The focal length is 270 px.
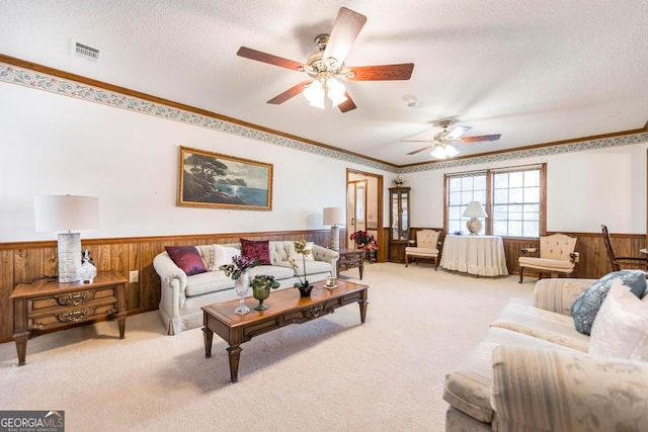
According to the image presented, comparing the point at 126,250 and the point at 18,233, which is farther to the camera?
the point at 126,250

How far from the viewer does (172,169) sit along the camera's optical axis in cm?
346

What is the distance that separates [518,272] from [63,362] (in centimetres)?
681

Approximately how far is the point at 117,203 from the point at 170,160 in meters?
0.78

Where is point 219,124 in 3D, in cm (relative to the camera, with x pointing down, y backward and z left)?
(-129, -386, 149)

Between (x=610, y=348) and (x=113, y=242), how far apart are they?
3994mm

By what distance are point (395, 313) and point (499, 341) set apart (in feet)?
5.72

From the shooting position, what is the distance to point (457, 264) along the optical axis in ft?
18.1

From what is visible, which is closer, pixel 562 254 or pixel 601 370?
pixel 601 370

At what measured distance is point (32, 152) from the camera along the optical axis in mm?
2584

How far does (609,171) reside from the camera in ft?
14.8

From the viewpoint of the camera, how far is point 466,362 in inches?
50.8

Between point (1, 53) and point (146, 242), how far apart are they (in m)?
2.07

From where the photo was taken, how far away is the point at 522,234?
545cm

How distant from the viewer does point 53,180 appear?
2684 mm

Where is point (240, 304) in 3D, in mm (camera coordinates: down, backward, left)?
(703, -2170, 667)

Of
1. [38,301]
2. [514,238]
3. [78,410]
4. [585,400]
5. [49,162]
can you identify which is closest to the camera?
[585,400]

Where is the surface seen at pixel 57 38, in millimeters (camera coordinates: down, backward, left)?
(-1438, -2205, 2165)

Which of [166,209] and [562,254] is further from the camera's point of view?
[562,254]

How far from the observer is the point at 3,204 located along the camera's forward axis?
8.07 ft

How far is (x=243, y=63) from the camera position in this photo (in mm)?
2518

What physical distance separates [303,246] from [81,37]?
250 centimetres

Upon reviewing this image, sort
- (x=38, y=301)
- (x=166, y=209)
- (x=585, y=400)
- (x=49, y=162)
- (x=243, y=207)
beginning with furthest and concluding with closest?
(x=243, y=207) → (x=166, y=209) → (x=49, y=162) → (x=38, y=301) → (x=585, y=400)
